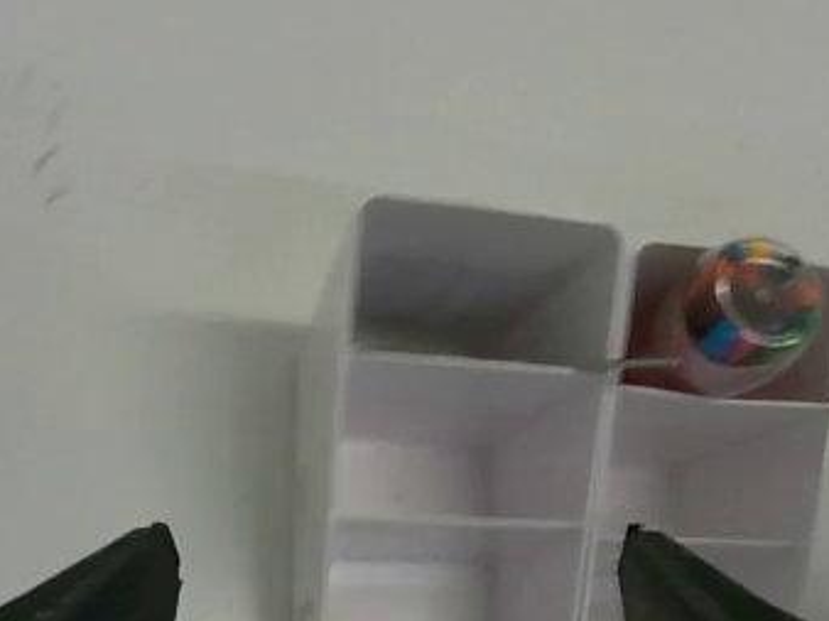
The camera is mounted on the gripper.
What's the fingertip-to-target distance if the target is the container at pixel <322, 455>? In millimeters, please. I'd put it at 190 millimeters.
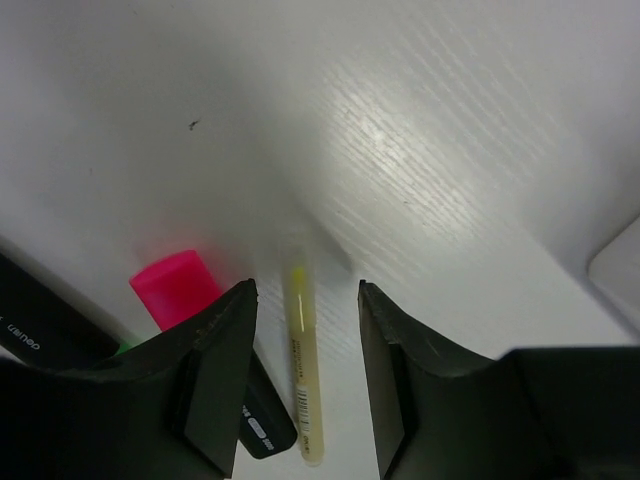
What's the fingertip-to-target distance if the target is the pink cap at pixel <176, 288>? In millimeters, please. I'd put it at 46 millimeters.
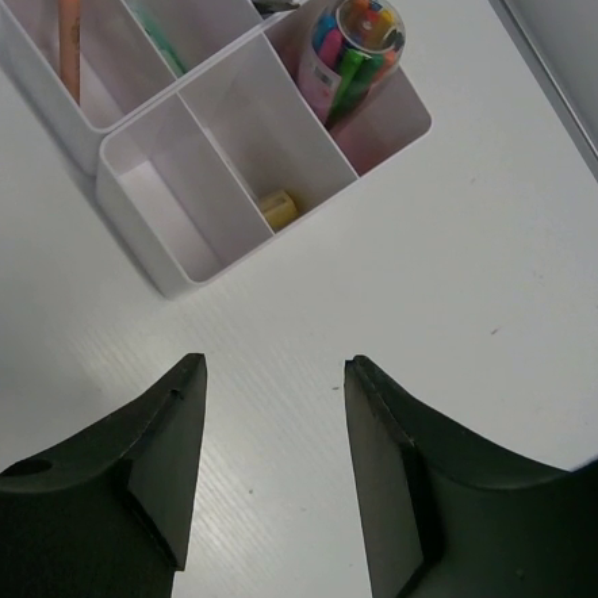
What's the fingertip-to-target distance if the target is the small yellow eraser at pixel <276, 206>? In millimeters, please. I'd put it at 197 millimeters.
